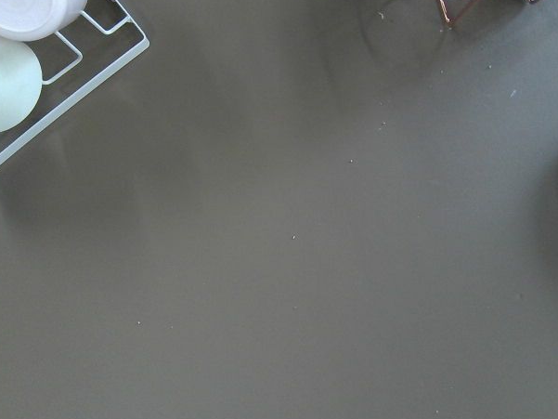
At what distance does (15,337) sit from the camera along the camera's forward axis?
1.275 ft

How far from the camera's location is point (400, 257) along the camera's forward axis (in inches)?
16.02

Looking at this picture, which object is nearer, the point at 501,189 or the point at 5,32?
the point at 5,32

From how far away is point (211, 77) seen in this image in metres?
0.410

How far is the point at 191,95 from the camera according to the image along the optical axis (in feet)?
1.338

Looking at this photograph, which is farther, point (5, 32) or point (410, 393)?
point (410, 393)

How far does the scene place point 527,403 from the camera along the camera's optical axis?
404 millimetres

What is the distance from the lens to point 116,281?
1.296 feet

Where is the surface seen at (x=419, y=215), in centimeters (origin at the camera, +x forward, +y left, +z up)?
(41.0, -13.4, -0.5)

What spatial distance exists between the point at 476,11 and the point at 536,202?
196 millimetres

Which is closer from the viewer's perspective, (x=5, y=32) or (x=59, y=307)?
(x=5, y=32)

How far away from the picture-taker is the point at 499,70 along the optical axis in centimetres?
42.2

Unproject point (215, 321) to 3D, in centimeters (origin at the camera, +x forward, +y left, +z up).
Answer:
(39.7, 5.8, -10.3)

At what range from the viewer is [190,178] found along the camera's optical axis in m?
0.403

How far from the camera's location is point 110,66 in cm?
39.5

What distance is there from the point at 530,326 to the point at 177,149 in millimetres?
375

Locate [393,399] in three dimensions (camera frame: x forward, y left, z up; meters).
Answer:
(0.399, -0.106, -0.176)

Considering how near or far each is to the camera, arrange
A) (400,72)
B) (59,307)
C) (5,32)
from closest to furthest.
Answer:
(5,32) < (59,307) < (400,72)

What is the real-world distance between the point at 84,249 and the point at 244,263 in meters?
0.146

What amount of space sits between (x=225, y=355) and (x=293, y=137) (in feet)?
0.694

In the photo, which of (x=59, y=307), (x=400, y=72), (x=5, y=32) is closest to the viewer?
(x=5, y=32)

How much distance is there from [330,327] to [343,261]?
6.2 cm

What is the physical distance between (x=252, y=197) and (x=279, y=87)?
0.108 meters
